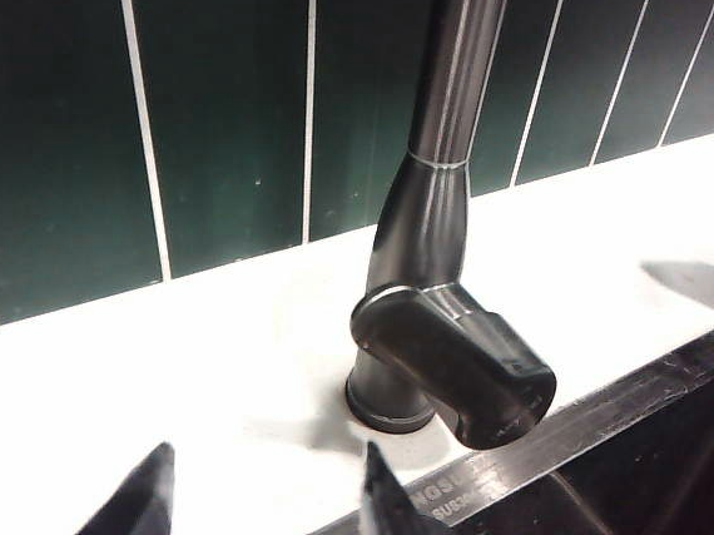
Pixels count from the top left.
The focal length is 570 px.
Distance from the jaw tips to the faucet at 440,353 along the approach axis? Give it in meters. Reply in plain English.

Approximately 0.067m.

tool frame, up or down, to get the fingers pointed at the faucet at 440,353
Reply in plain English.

You'd move down.

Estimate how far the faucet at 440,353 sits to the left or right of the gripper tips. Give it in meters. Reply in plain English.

Around 0.043m right.

